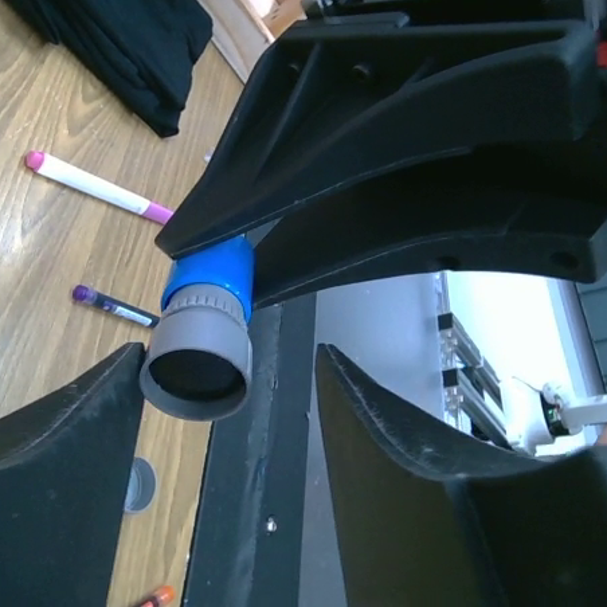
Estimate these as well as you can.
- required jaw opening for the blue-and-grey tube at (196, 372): 24 mm.
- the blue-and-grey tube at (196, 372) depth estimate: 143 mm.
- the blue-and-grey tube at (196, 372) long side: 49 mm.
